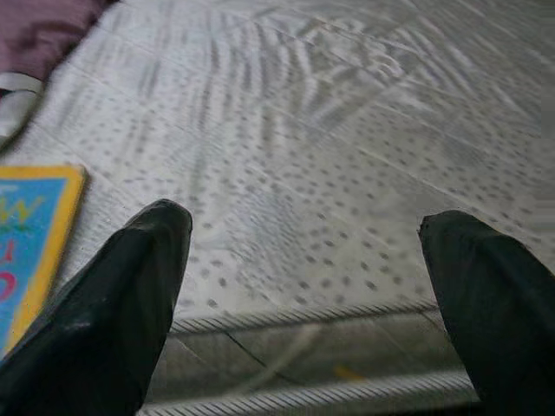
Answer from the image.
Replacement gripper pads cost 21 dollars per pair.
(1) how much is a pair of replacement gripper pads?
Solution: A pair costs 21 dollars.
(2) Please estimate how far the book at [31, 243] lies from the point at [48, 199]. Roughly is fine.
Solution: roughly 5 centimetres
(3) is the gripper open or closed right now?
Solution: open, fingers apart
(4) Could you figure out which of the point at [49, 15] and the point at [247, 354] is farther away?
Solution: the point at [49, 15]
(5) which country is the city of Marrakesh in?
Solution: Morocco
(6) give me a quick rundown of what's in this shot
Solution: Two dark gripper fingers are over a pale spotted mattress-like surface, with part of a colourful book at the left and some purple fabric in the top left corner.
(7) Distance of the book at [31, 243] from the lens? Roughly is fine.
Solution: roughly 27 centimetres
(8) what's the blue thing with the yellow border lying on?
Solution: It's lying on a pale, quilted mattress-like surface with small dark spots.
